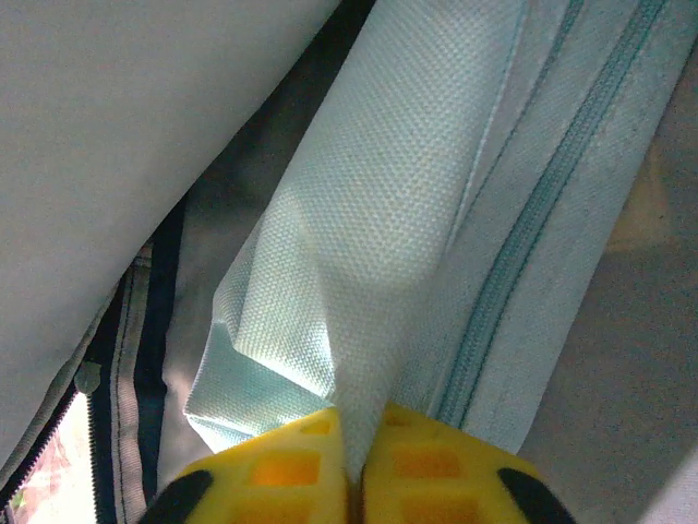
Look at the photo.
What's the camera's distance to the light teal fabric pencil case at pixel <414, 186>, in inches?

Approximately 3.3 inches

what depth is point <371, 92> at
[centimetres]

Approximately 8.7 centimetres

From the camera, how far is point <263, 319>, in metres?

Approximately 0.095 metres

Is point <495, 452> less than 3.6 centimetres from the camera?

No

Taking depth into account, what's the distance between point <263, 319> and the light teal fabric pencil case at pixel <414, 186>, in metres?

Approximately 0.044 metres

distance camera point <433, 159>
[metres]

Approximately 0.083 metres

